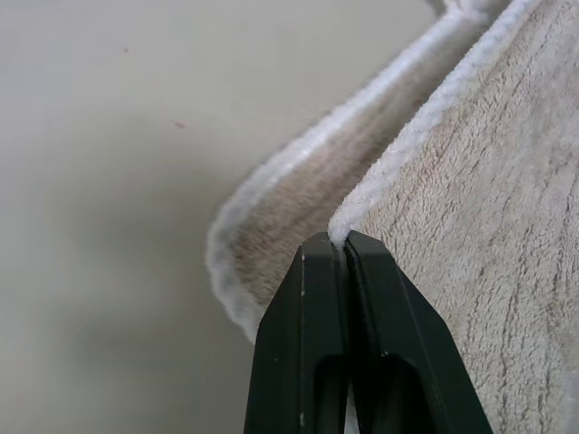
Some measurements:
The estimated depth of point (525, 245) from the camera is 4.8 inches.
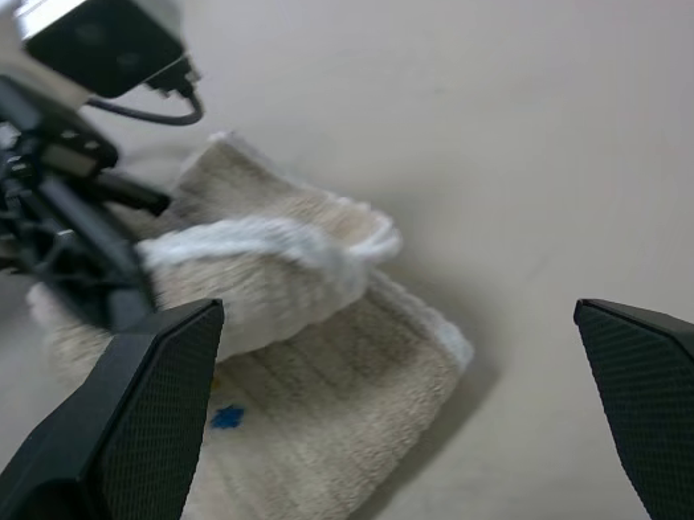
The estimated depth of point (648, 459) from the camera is 3.1 inches.
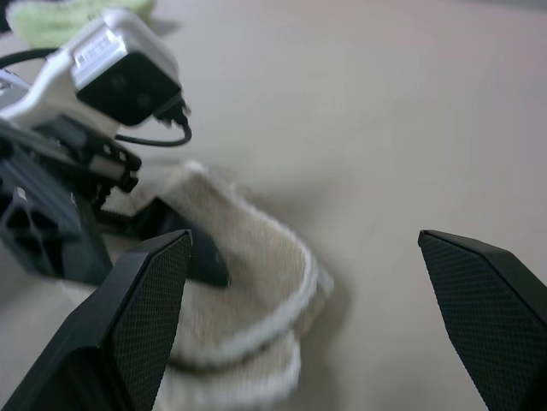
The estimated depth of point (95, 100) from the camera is 6.7 inches.
